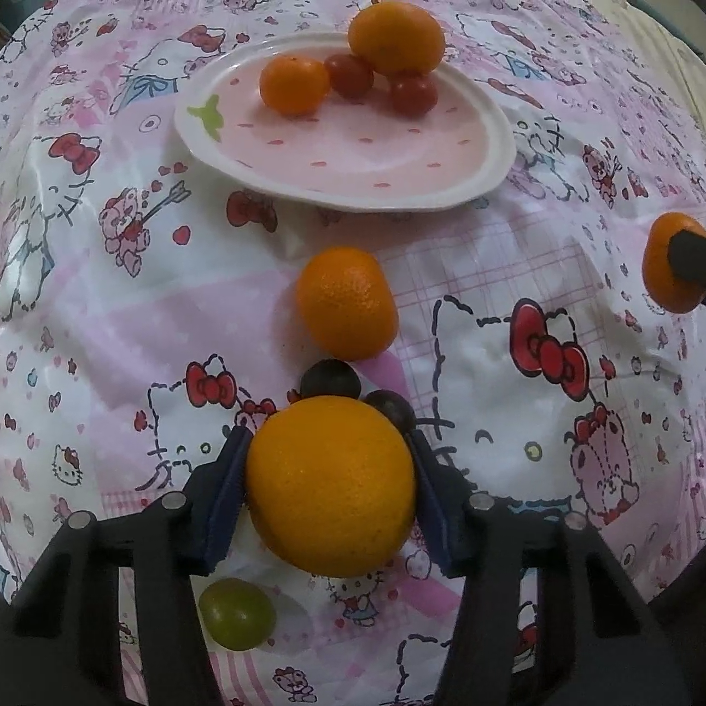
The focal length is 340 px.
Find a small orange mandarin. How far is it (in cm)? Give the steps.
Location: (346, 301)
Edge pixels: (323, 251), (367, 359)
Apparent size = √((367 − 323)² + (359 − 251)²) = 117 px
Actual size ≈ 4.3 cm
Distance = focal length × actual size / apparent size = 340 × 4.3 / 117 = 12.5 cm
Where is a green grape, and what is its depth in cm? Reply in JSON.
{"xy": [235, 613], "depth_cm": 9.4}
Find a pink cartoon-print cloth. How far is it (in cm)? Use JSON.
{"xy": [517, 338], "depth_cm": 14.3}
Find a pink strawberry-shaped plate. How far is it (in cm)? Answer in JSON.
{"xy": [461, 180], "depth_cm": 14.7}
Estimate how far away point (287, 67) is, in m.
0.142
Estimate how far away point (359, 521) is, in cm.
8.1
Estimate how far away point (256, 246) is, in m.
0.146
